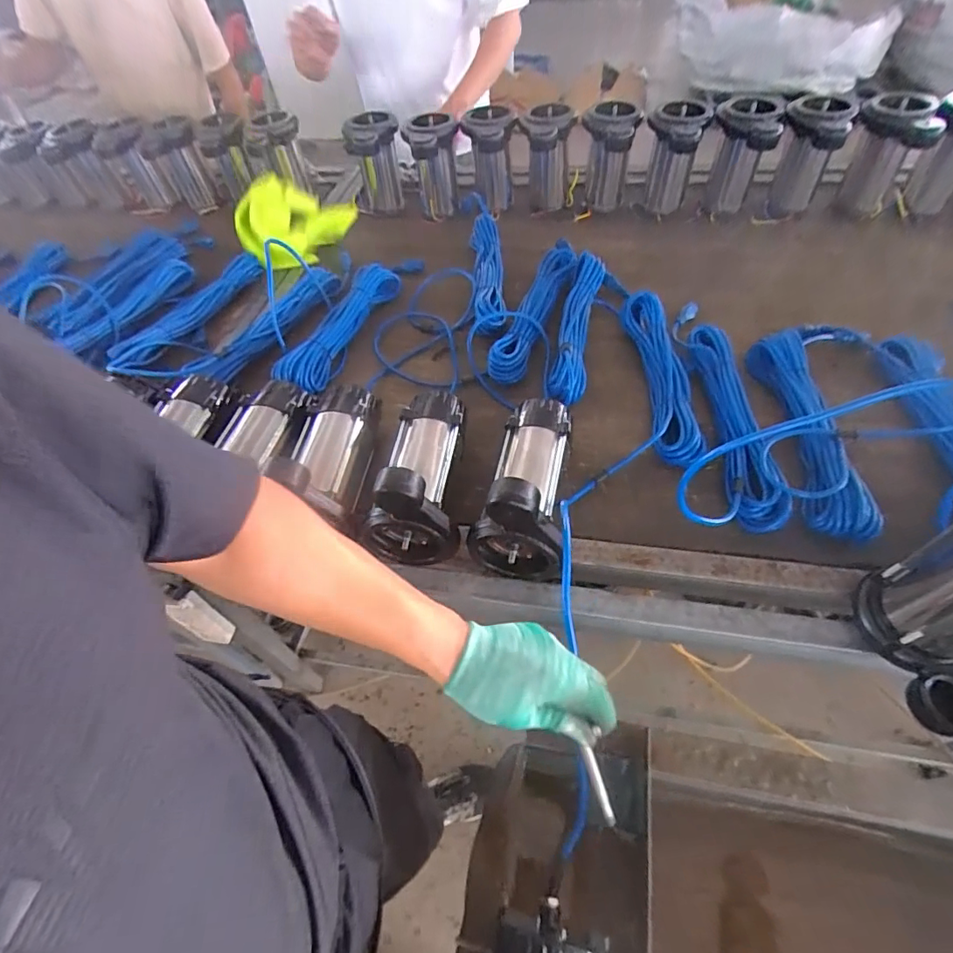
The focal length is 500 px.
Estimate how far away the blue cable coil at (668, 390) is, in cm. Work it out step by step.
Opposite edges: (637, 291), (683, 469)
Real size ≈ 28.4 cm
Size in the image = √((683 − 637)² + (469 − 291)²) = 184 px
Depth = focal length × real size ÷ size in the image = 500 × 28.4 ÷ 184 = 77.2 cm
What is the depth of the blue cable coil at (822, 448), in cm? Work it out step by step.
Opposite edges: (801, 329), (827, 537)
Real size ≈ 29.1 cm
Size in the image = √((827 − 801)² + (537 − 329)²) = 210 px
Depth = focal length × real size ÷ size in the image = 500 × 29.1 ÷ 210 = 69.3 cm
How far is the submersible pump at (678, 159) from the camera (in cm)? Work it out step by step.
Opposite edges: (696, 100), (653, 216)
Real size ≈ 26.1 cm
Size in the image = √((696 − 653)² + (216 − 100)²) = 124 px
Depth = focal length × real size ÷ size in the image = 500 × 26.1 ÷ 124 = 105.2 cm
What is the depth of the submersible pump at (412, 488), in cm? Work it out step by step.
Opposite edges: (425, 391), (417, 566)
Real size ≈ 23.1 cm
Size in the image = √((425 − 417)² + (566 − 391)²) = 175 px
Depth = focal length × real size ÷ size in the image = 500 × 23.1 ÷ 175 = 66.0 cm
